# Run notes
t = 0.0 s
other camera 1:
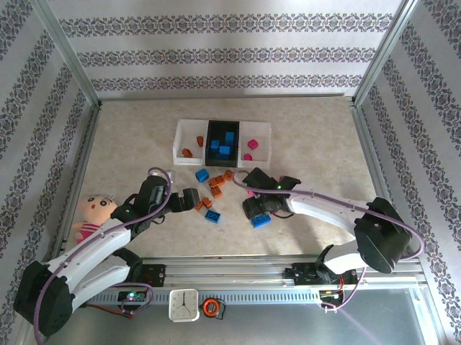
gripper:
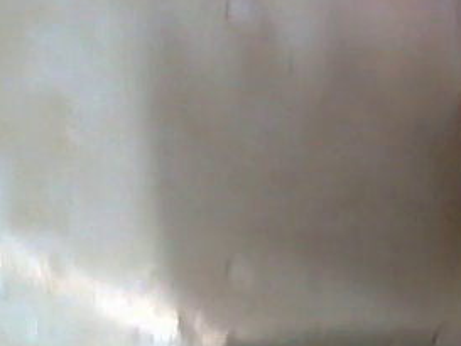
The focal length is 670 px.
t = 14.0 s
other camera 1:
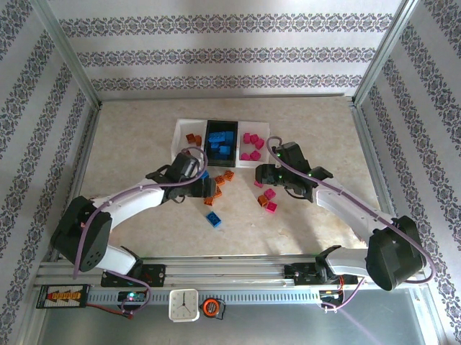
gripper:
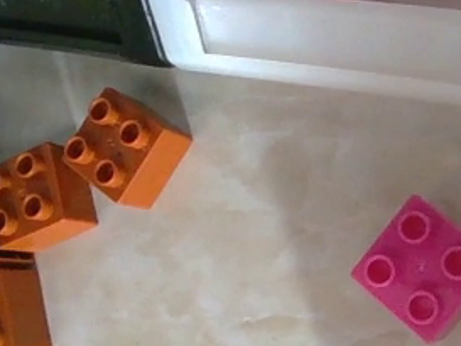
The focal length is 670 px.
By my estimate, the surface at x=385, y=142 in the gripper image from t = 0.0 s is 13.3 cm from the camera.
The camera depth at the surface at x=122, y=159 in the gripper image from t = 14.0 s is 24.2 cm.
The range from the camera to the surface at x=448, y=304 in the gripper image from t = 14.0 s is 18.0 cm.
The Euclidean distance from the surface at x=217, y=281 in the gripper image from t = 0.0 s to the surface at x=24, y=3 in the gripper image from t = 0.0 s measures 7.0 cm.
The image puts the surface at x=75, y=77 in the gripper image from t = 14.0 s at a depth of 28.4 cm.
